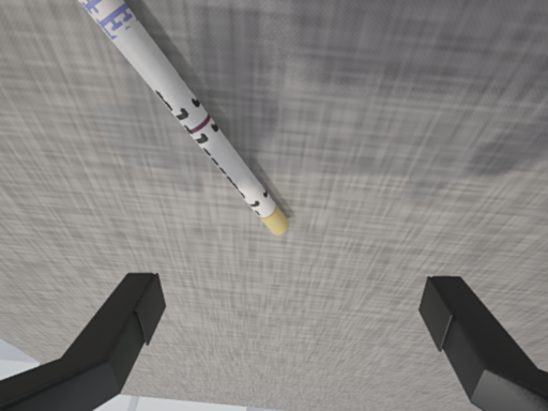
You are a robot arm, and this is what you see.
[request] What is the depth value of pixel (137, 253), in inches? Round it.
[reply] Approximately 7 in.
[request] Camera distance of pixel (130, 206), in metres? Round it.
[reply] Approximately 0.14 m.
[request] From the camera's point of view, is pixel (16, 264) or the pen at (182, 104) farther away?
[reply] Pixel (16, 264).
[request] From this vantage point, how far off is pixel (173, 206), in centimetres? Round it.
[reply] Approximately 14 cm.
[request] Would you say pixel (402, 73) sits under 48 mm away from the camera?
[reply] No.
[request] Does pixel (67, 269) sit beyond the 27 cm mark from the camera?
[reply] No.
